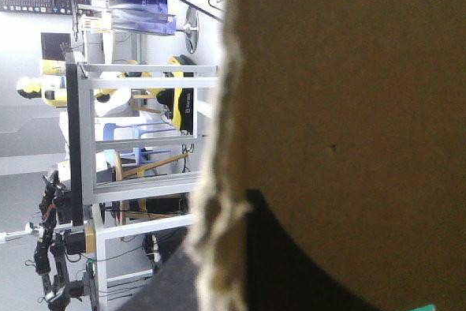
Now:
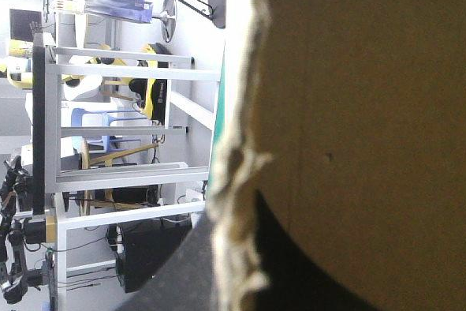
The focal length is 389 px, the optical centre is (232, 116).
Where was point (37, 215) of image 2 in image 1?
[76, 226]
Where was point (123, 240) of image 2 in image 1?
[159, 248]
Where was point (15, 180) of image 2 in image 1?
[54, 194]
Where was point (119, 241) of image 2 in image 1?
[155, 250]
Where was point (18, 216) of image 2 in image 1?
[58, 229]
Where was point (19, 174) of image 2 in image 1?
[57, 188]
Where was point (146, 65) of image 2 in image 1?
[172, 76]
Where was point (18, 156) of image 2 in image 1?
[56, 171]
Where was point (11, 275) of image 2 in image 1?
[54, 286]
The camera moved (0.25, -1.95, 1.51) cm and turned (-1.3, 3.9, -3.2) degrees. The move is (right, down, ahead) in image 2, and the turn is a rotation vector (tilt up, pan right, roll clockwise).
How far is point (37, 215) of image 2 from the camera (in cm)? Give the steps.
In image 1: (76, 226)
Lens distortion: small
Without the rotation = (76, 226) rotated by (1.3, -3.9, 3.2) degrees = (40, 210)
Shift in y = 210 - 215 = -5 px, too small to triangulate
Estimated depth ≈ 194.6 cm
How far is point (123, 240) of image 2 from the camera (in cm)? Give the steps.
In image 1: (159, 248)
Lens distortion: small
Without the rotation = (159, 248) rotated by (1.3, -3.9, 3.2) degrees = (125, 235)
Shift in y = 235 - 240 = -5 px, too small to triangulate
Estimated depth ≈ 229.2 cm
